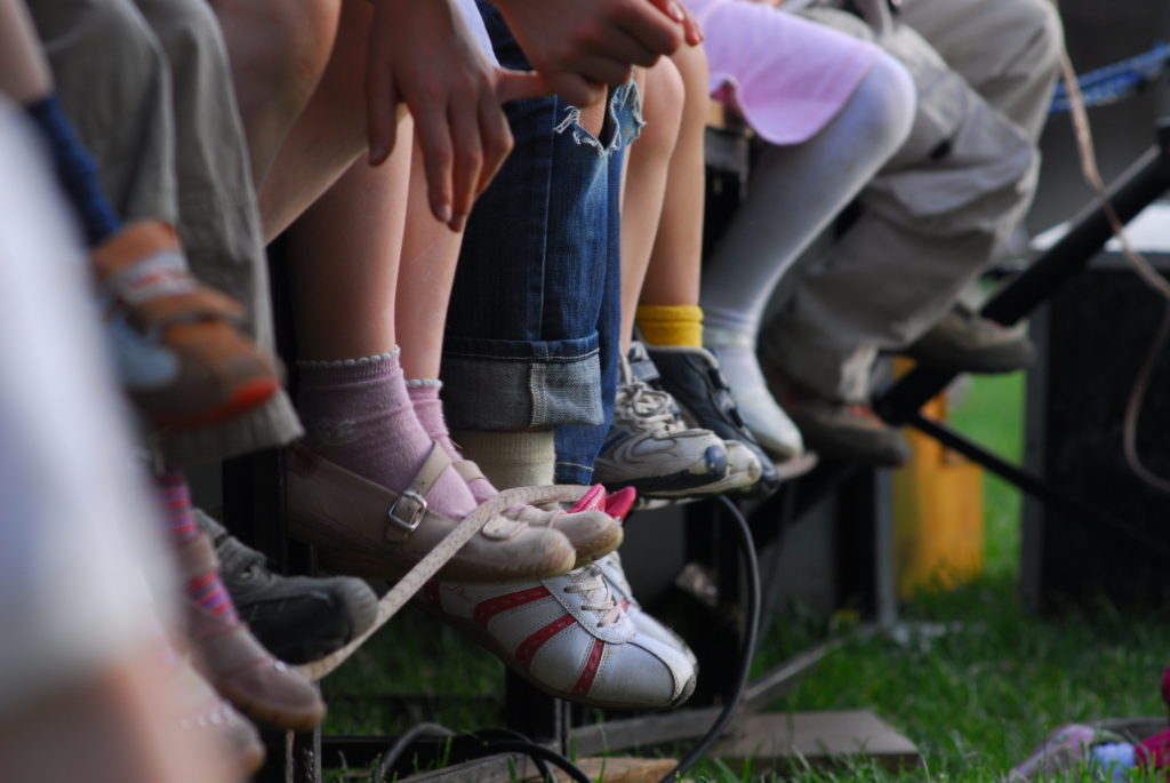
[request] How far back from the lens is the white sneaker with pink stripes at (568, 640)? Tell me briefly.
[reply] That's 1.8 m.
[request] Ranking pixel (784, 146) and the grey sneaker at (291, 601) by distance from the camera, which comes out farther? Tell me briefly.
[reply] It would be pixel (784, 146).
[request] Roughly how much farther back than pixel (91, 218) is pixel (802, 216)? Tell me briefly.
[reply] Around 1.5 m, I think.
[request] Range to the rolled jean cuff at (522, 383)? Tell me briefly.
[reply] Around 1.8 m.
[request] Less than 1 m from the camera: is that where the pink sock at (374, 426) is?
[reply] No
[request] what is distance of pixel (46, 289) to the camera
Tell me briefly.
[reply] Roughly 0.9 m.
